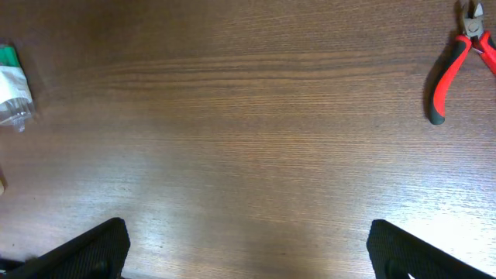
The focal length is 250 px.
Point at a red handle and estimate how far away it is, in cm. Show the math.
Position in the image: (463, 43)
Edges: (432, 122), (463, 36)
Size in the image = sqrt((463 - 432)^2 + (122 - 36)^2) = 91 px
True size ≈ 8.2 cm
Depth = focal length * true size / size in the image = 250 * 8.2 / 91 = 22.5 cm
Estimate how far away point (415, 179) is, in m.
0.274
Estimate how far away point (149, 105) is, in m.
0.346
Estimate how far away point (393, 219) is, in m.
0.289
